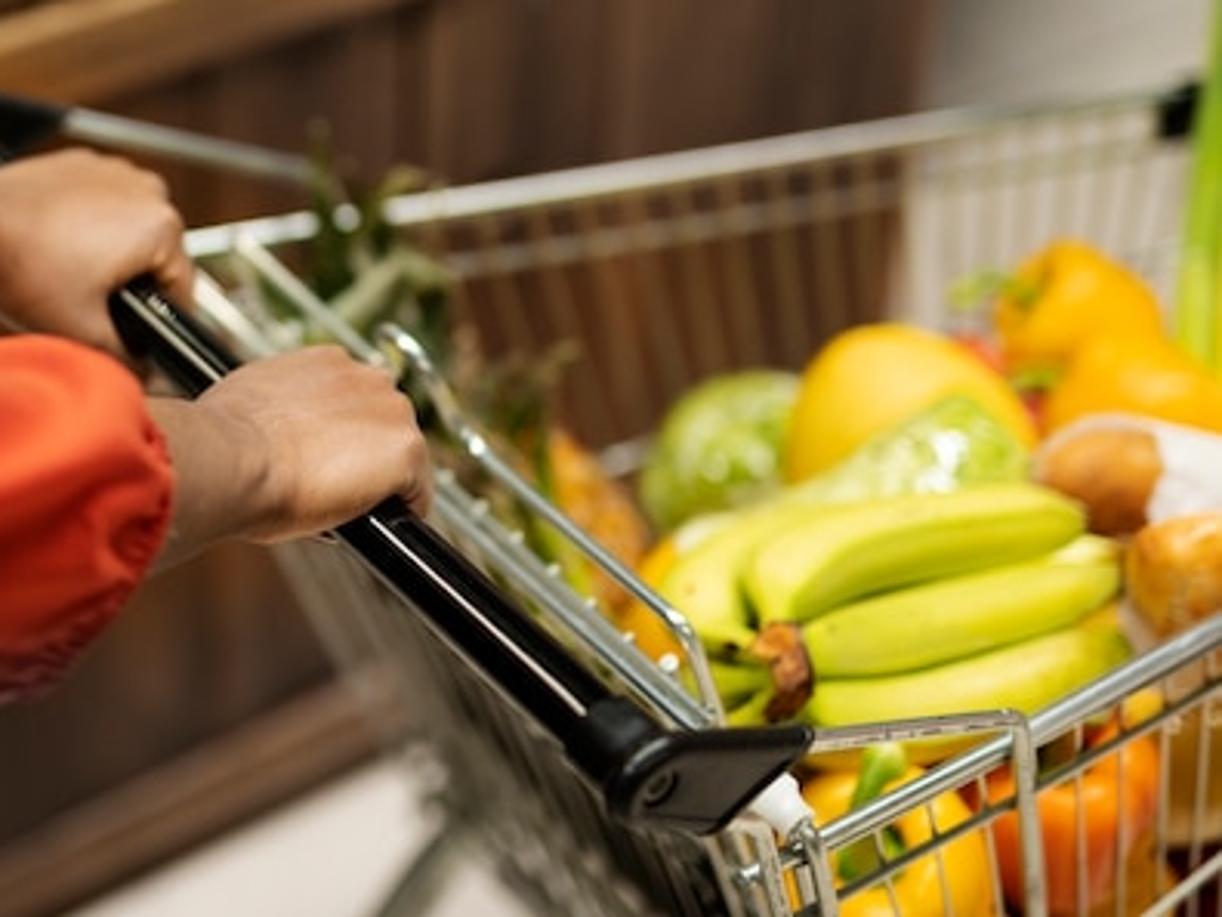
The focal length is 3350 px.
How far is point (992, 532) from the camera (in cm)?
156.3
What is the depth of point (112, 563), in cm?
121.5
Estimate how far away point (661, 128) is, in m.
2.342
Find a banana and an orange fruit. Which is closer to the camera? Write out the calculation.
Banana: at (899, 544), depth ~ 155.3 cm
Orange fruit: at (887, 390), depth ~ 171.2 cm
Depths: 155.3 < 171.2
Answer: banana
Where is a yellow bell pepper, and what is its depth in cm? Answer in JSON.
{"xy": [1069, 307], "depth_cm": 175.5}
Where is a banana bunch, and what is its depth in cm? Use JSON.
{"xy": [902, 606], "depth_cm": 155.6}
